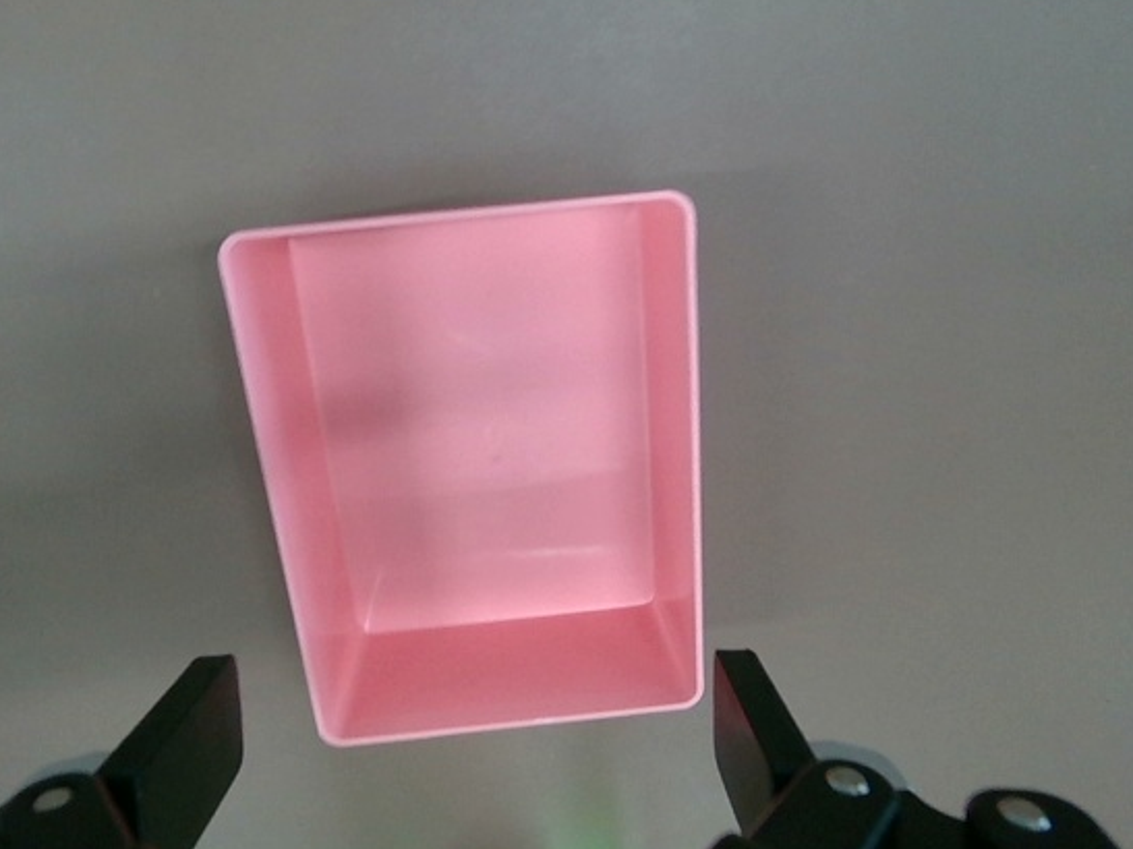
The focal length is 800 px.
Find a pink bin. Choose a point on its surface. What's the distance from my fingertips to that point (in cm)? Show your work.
Where the fingertips would meet: at (477, 665), depth ≈ 16.4 cm
Pink bin: at (473, 379), depth ≈ 52.9 cm
Ahead = object depth - fingertip depth = 52.9 - 16.4 = 36.5 cm
Right of the fingertips ≈ -2.7 cm
Down from the fingertips ≈ -5.6 cm
Straight-line distance = √(ahead² + right² + down²) = √(36.5² + (-2.7)² + (-5.6)²) = 37.0 cm
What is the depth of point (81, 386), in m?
0.517
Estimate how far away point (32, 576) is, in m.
0.559
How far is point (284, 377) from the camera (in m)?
0.474
